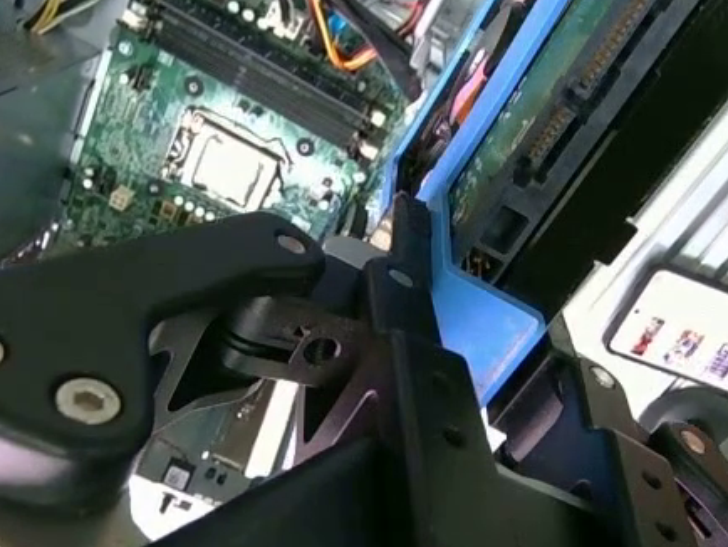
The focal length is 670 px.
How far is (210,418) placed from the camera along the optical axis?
430 mm

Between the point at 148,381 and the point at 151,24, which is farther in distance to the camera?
the point at 151,24

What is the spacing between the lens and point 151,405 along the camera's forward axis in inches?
2.81

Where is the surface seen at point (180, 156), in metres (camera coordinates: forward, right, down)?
(0.436, -0.116, -0.073)

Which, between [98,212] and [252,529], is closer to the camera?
[252,529]

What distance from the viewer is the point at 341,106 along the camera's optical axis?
399 millimetres

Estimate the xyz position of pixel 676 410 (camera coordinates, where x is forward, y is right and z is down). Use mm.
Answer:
(504, 249, 108)

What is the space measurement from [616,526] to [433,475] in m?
0.03

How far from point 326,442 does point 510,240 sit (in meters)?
0.05

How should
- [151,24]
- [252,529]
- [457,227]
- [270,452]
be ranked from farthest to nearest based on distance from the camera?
[270,452] → [151,24] → [457,227] → [252,529]

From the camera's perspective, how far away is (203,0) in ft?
1.29

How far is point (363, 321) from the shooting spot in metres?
0.11

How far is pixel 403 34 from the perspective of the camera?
0.34m

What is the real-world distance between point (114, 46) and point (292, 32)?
115 mm

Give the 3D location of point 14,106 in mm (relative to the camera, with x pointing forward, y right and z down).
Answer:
(348, -173, -83)

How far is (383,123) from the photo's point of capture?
1.355 ft

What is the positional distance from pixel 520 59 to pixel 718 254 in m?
0.38

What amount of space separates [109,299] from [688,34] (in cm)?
9.5

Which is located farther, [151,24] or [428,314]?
[151,24]

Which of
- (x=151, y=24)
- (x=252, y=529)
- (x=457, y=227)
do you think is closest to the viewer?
(x=252, y=529)

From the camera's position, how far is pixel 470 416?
0.277 ft

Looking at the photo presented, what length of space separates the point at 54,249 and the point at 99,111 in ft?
0.36

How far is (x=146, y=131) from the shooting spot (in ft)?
1.43
